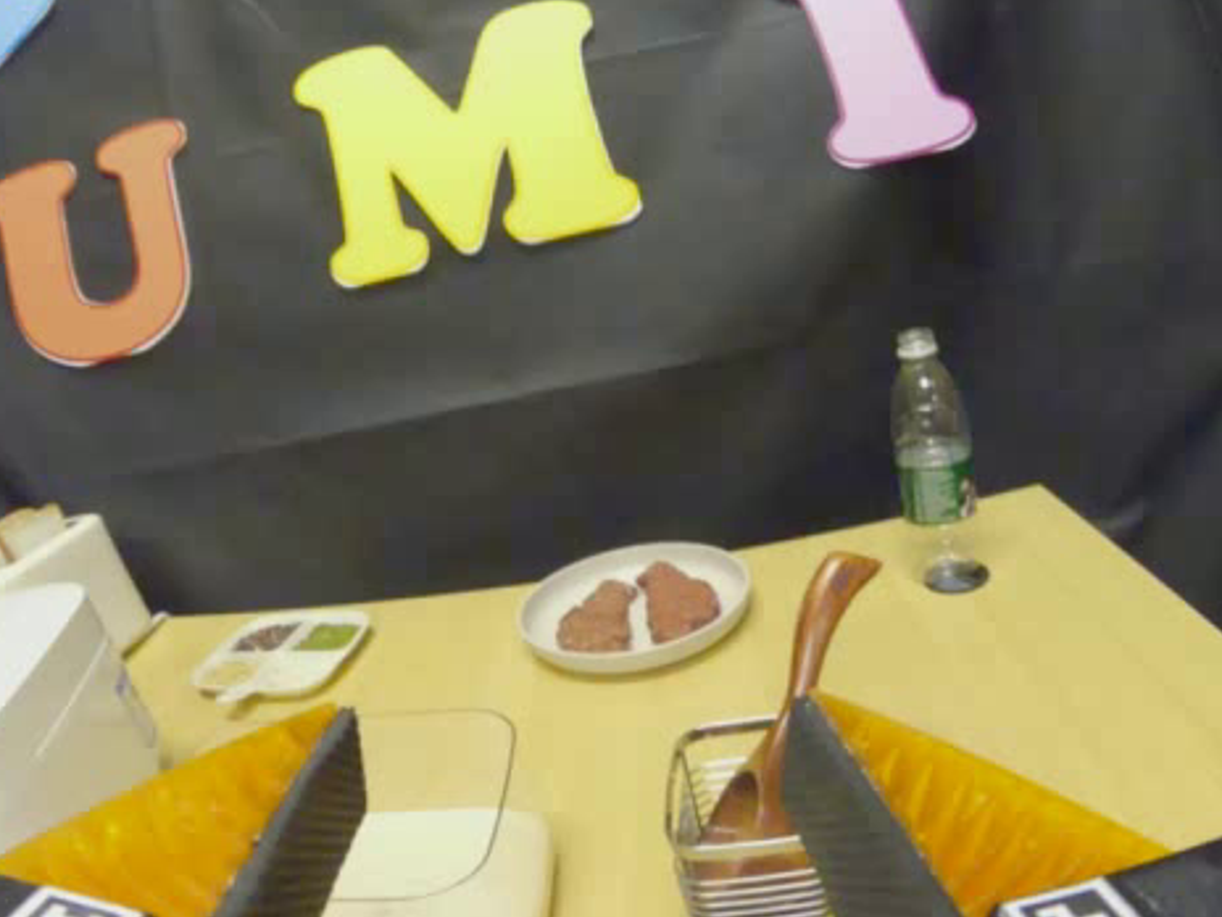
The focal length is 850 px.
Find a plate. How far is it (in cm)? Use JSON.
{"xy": [712, 562], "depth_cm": 70.8}
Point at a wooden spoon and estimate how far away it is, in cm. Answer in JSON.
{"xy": [746, 820], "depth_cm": 31.7}
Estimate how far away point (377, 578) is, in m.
0.923
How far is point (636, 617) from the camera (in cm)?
65.5
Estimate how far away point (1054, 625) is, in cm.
49.6
